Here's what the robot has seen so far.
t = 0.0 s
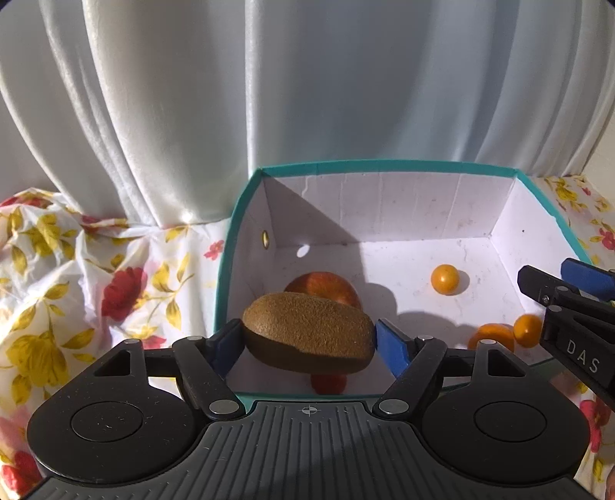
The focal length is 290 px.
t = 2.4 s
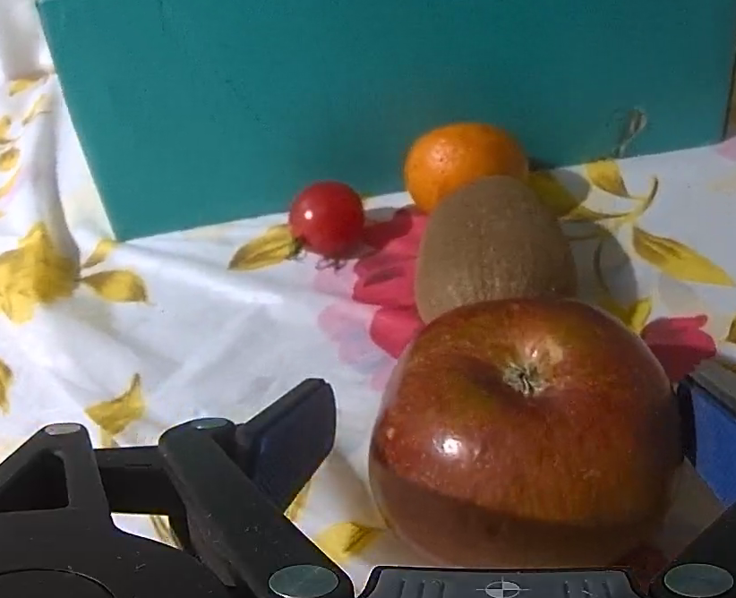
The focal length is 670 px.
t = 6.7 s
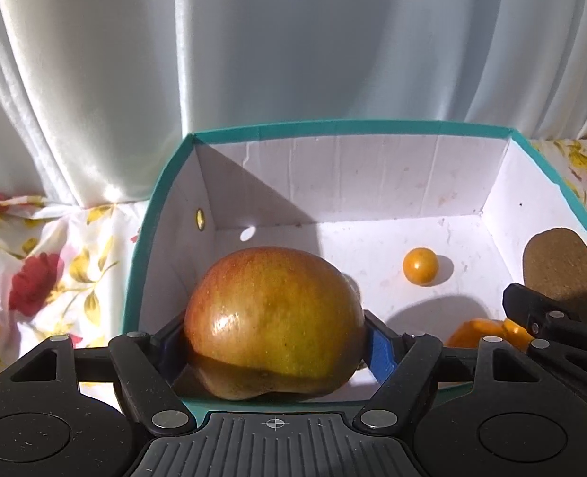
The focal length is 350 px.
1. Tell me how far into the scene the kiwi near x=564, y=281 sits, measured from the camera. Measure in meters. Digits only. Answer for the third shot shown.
0.128
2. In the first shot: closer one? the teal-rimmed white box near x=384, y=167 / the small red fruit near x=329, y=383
small red fruit
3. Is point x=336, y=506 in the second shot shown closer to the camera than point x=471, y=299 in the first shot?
Yes.
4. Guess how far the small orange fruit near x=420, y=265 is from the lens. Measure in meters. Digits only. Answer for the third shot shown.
0.270
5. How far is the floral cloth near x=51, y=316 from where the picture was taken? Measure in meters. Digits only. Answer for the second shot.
0.238
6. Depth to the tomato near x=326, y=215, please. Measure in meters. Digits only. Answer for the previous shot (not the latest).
0.240
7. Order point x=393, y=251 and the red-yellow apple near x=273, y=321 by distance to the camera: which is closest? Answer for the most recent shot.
red-yellow apple near x=273, y=321
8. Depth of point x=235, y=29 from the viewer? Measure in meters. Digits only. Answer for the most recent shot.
0.260
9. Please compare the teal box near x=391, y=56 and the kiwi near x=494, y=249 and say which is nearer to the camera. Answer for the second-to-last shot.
kiwi
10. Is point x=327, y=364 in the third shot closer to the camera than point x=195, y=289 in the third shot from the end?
Yes.
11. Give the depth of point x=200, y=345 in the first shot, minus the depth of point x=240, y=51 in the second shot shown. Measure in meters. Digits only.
-0.130
